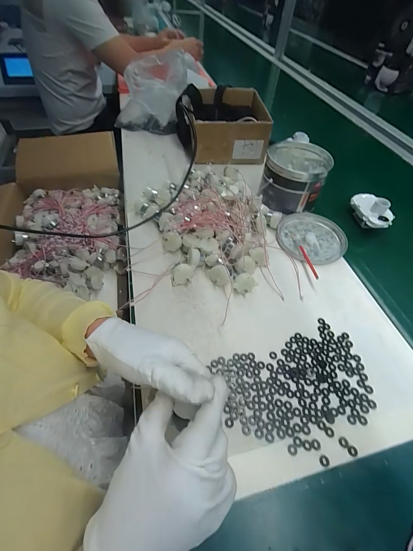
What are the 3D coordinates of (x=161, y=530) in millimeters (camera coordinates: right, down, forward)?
(-30, 171, 177)

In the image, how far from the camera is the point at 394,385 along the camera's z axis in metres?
0.337

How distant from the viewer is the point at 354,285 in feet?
1.432

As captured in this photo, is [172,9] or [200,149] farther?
[172,9]

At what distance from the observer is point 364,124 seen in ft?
2.726

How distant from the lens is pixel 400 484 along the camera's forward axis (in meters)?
0.275

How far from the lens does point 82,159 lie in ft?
2.234

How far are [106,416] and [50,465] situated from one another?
12.6 centimetres

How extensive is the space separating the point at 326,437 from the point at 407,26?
4.869 ft

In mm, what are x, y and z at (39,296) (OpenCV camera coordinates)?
(-219, 26, 334)

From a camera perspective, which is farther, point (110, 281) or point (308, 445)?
point (110, 281)

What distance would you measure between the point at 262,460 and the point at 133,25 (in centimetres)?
185.0

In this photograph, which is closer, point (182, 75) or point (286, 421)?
point (286, 421)

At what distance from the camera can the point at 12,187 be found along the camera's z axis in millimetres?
637

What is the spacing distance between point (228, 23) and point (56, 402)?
2524 millimetres

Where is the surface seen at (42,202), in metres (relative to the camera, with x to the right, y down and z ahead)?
(-0.413, -0.186, 0.636)

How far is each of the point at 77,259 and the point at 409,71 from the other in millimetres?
1452

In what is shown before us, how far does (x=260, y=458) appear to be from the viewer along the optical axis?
0.284 metres

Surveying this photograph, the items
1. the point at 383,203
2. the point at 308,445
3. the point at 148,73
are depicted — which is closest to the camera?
the point at 308,445

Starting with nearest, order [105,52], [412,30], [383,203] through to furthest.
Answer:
[383,203] → [105,52] → [412,30]

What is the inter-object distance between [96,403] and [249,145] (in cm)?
60.2

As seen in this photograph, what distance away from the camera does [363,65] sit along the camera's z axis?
4.357 ft

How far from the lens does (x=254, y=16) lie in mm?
1916
